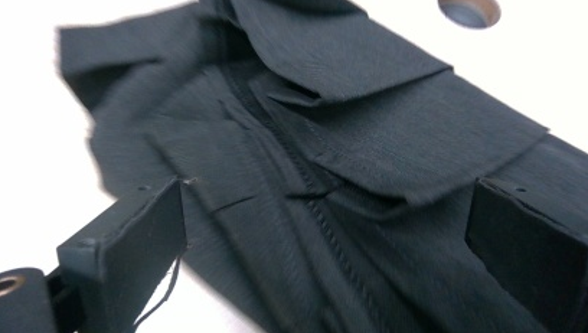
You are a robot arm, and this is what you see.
**Is the spot at x=13, y=244 nearer to the camera than the spot at x=30, y=131, or the other way round?**
the spot at x=13, y=244

**Estimate the distance that separates the spot at x=30, y=131 and the spot at x=20, y=41.**
7.5 cm

**Which of the two, the spot at x=29, y=205 or the spot at x=435, y=48, is further from the camera?**
the spot at x=435, y=48

**The spot at x=20, y=41 is less than 39 cm from camera, true? Return a boolean.**
true

